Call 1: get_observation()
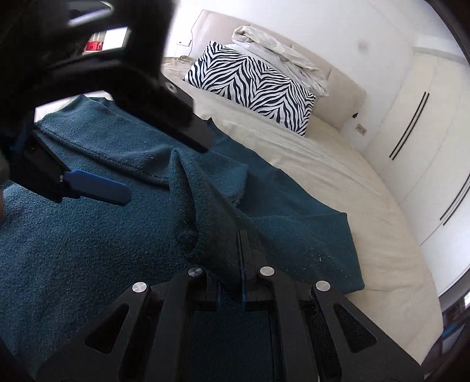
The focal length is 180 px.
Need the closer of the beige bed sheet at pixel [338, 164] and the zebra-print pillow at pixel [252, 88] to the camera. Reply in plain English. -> The nearer one is the beige bed sheet.
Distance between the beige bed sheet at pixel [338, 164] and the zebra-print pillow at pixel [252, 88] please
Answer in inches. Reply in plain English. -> roughly 16.6 in
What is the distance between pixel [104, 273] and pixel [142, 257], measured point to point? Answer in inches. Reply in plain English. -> About 1.1 in.
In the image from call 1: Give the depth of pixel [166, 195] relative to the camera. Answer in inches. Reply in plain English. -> 5.8 in, roughly.
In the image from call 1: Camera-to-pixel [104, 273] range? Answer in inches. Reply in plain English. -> Estimated at 3.3 in.
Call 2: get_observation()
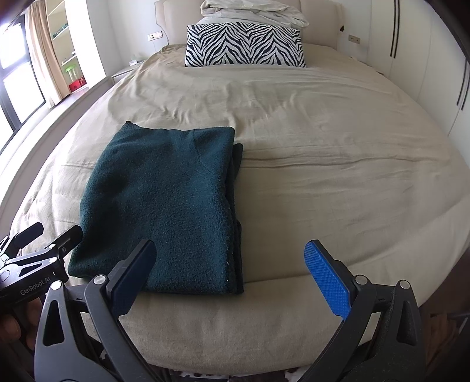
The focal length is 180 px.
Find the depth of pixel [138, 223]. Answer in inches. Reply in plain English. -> I'd estimate 8.1 in.
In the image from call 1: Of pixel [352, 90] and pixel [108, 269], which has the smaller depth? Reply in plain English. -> That would be pixel [108, 269].
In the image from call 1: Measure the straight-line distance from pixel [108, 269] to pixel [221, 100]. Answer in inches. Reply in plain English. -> They're about 18.8 in apart.
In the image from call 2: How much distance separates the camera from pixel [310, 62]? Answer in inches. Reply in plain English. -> Pixel [310, 62] sits about 28.0 in away.
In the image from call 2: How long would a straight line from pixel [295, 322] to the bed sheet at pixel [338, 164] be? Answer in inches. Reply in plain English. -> It's about 10.2 in.
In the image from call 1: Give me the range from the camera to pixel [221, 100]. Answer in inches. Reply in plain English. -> Pixel [221, 100] sits about 18.0 in away.
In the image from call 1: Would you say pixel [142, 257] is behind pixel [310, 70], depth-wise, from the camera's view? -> No
